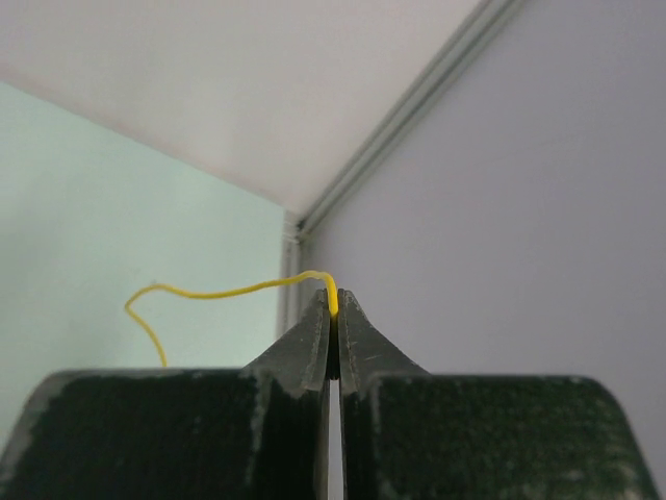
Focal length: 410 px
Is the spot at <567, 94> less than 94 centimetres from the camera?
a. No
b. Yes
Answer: b
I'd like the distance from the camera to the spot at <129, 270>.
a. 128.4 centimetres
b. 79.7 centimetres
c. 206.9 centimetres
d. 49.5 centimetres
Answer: d
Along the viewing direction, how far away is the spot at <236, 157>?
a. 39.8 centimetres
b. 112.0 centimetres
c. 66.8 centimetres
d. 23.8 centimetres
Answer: c
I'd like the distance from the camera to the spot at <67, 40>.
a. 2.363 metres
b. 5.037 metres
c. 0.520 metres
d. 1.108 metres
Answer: c
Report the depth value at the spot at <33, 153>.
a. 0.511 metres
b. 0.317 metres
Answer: a
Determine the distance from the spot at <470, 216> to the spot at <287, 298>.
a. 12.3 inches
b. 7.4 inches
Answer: a
